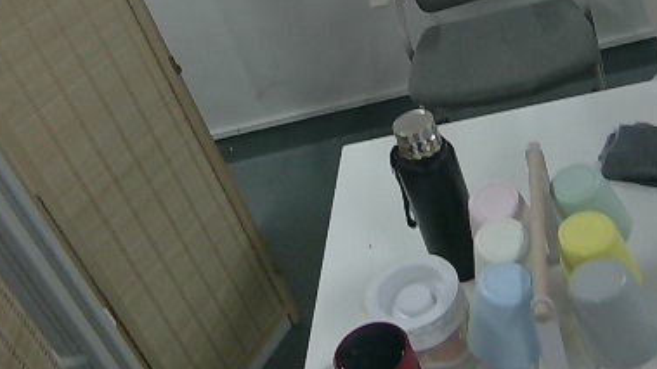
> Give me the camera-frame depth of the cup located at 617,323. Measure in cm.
73.5 cm
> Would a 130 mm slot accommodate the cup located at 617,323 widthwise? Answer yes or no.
yes
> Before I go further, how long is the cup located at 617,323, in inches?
4.2 in
